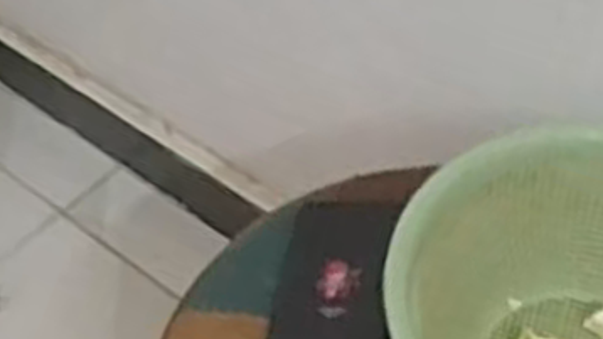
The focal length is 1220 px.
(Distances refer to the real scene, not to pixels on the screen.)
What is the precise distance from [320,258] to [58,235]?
24.37 inches

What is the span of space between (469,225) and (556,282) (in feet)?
0.24

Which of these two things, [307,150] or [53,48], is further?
[53,48]

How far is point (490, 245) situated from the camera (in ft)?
2.35

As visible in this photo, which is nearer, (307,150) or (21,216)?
(307,150)

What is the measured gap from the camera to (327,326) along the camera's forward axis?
0.73m

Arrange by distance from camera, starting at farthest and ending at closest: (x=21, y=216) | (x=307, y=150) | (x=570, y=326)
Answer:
(x=21, y=216) → (x=307, y=150) → (x=570, y=326)

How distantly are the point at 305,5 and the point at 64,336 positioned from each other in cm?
42.1

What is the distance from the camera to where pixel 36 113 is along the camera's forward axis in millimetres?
1412

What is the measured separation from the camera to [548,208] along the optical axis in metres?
0.72

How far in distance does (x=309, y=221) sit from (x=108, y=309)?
1.660ft

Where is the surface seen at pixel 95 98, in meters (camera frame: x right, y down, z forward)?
(-0.224, -0.077, 1.332)

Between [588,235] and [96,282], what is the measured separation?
661mm

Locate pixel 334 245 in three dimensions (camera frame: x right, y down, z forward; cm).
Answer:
(2.1, 4.8, 76.8)

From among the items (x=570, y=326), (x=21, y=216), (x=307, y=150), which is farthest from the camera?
(x=21, y=216)

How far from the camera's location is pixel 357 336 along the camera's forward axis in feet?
2.38

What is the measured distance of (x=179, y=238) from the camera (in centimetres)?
127.8

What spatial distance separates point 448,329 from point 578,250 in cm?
9.6

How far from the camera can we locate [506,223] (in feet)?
2.35

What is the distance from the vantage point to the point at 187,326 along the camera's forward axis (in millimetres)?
768

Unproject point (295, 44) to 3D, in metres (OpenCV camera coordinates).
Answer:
(-0.005, -0.113, 1.110)

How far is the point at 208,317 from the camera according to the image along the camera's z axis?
0.76 meters
